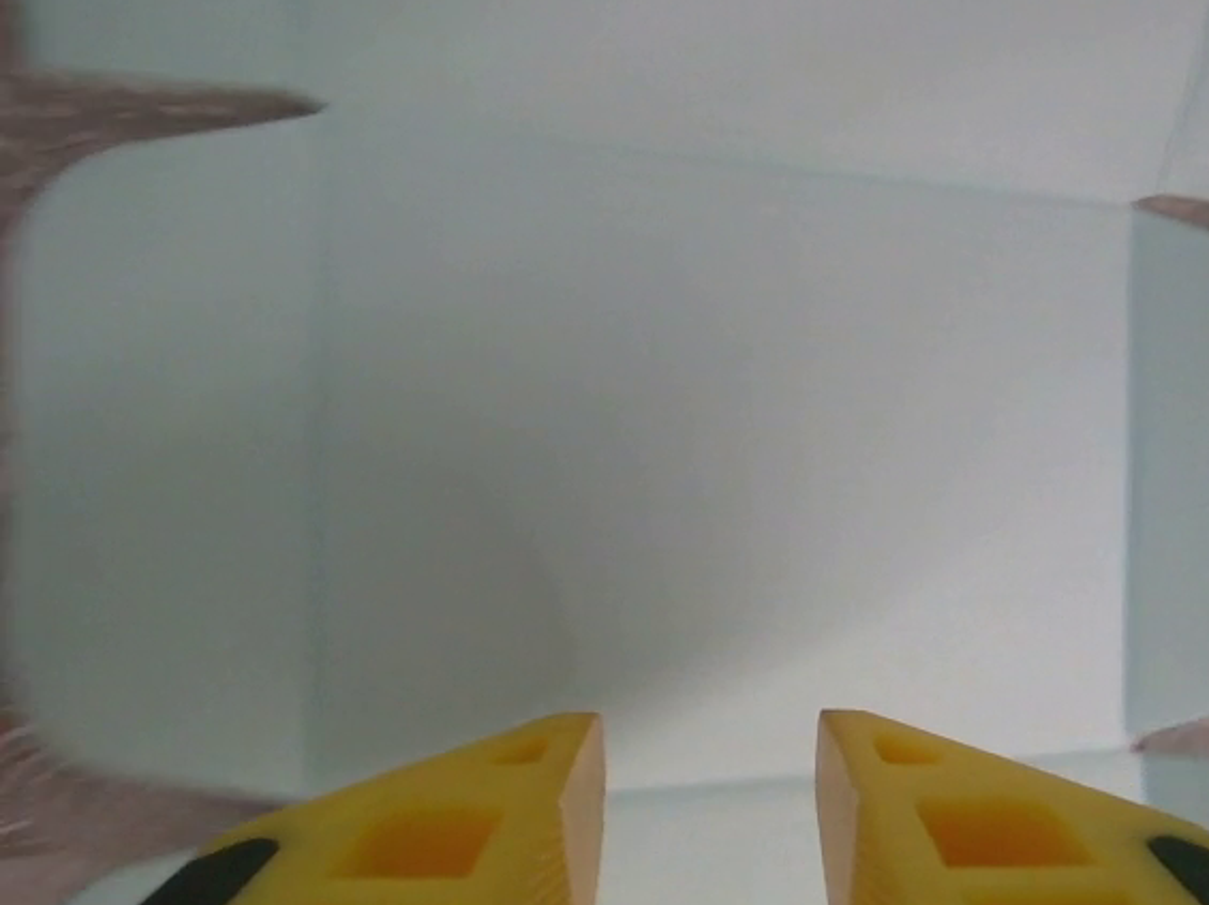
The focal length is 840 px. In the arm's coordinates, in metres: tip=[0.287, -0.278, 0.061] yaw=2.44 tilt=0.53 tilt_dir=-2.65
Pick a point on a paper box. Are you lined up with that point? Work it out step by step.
Paper box: pixel (707, 424)
Where the gripper would land: (648, 673)
Error right in the image ≈ 0.010 m
Error up in the image ≈ 0.041 m
Image right, in the arm's axes = (cos(yaw), sin(yaw)) = (cos(2.44), sin(2.44)) = (-0.764, 0.645)
Image up, in the arm's axes = (-sin(yaw), cos(yaw)) = (-0.645, -0.764)
Move = error right × image right + error up × image up = 0.010 × (-0.764, 0.645) + 0.041 × (-0.645, -0.764) = (-0.034, -0.025) m
Target = tip + move = (0.287, -0.278) + (-0.034, -0.025) = (0.253, -0.303) m
Length of the move = √((-0.034)² + (-0.025)²) = 0.042 m
Lined up (within 0.02 m)? 0.042 ≥ 0.02, so no
